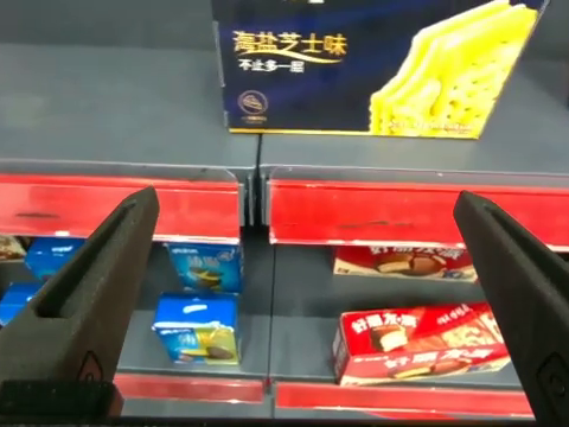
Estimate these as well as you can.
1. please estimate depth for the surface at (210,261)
approx. 0.549 meters
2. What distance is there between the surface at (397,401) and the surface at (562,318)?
approx. 0.545 meters
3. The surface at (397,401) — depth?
approx. 0.550 meters
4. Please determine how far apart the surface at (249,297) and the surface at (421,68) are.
approx. 0.480 meters
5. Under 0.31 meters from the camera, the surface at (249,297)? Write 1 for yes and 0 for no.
0
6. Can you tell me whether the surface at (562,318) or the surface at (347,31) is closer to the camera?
the surface at (562,318)
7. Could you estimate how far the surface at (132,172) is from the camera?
approx. 0.232 meters
